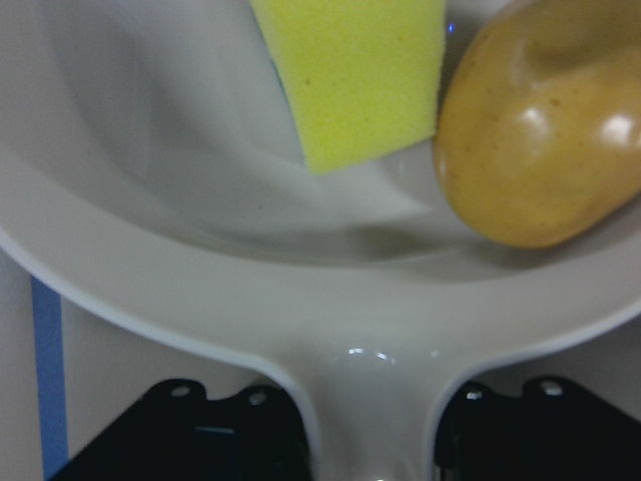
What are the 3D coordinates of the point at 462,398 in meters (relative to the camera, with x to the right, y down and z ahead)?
(0.030, 0.036, 0.107)

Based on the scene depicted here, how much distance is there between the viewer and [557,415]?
9.3 cm

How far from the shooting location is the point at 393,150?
5.64 inches

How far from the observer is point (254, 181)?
0.155 metres

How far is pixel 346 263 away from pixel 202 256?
4.8cm

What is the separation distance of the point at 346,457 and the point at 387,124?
90mm

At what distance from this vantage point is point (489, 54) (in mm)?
123

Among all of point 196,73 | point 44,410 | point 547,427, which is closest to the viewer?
point 547,427

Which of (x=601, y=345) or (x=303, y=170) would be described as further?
(x=601, y=345)

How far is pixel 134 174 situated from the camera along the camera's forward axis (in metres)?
0.149

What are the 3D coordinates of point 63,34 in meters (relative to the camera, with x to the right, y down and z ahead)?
(-0.077, -0.060, 0.136)

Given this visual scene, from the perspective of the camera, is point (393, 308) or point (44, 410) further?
point (44, 410)

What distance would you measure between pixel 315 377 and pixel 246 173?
0.235ft

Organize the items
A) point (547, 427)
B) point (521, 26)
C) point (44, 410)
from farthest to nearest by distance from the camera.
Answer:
1. point (44, 410)
2. point (521, 26)
3. point (547, 427)

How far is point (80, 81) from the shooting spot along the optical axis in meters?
0.140

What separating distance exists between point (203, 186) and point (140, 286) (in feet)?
0.140

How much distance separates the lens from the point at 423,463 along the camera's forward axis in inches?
4.13

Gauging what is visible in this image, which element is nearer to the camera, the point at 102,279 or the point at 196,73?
the point at 102,279

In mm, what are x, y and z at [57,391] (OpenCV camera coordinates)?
(-99, 55, 170)

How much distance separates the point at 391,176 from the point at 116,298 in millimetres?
92

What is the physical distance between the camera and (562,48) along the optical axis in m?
0.114

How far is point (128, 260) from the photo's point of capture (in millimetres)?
128

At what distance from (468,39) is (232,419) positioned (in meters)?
0.135
